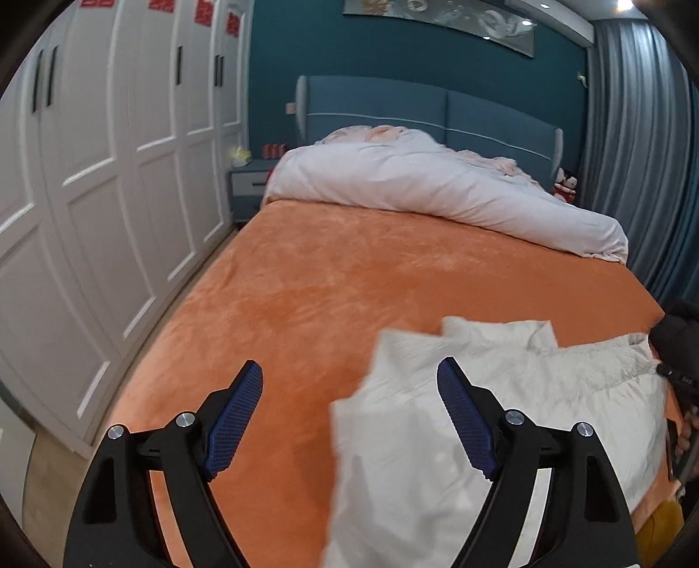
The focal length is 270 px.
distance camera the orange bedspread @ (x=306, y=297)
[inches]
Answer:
I'd say 20.2 inches.
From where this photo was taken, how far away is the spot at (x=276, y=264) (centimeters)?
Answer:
60.0 centimeters or so.
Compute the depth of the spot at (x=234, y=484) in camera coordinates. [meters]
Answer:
About 0.227 meters from the camera.
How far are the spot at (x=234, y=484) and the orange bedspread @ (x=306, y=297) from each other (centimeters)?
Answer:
Best guess: 35.5 centimeters.
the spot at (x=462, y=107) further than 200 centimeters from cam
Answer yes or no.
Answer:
No.
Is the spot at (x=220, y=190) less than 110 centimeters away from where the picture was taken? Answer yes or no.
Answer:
No.
